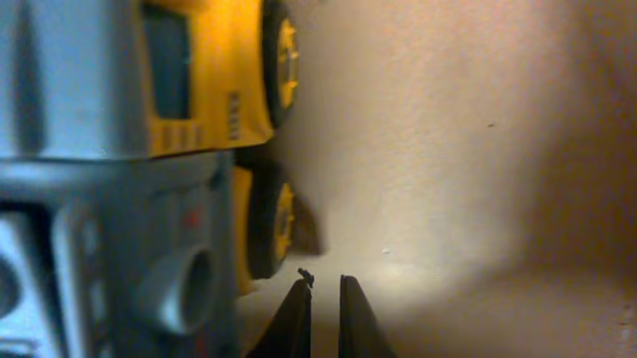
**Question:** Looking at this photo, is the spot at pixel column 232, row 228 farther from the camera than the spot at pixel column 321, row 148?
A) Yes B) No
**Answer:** B) No

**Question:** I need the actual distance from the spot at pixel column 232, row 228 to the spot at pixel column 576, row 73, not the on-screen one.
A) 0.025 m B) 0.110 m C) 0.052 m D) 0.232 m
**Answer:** B) 0.110 m

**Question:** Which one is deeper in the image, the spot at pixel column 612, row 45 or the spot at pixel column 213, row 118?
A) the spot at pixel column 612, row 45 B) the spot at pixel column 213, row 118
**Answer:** A) the spot at pixel column 612, row 45

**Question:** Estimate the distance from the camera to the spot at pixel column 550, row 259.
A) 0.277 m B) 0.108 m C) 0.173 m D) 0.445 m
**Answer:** B) 0.108 m

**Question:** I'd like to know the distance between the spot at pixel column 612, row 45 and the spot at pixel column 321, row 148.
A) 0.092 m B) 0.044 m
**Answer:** A) 0.092 m

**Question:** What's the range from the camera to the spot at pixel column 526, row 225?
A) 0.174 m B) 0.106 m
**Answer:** B) 0.106 m

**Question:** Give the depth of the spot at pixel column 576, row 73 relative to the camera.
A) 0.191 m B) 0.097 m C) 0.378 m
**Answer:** B) 0.097 m

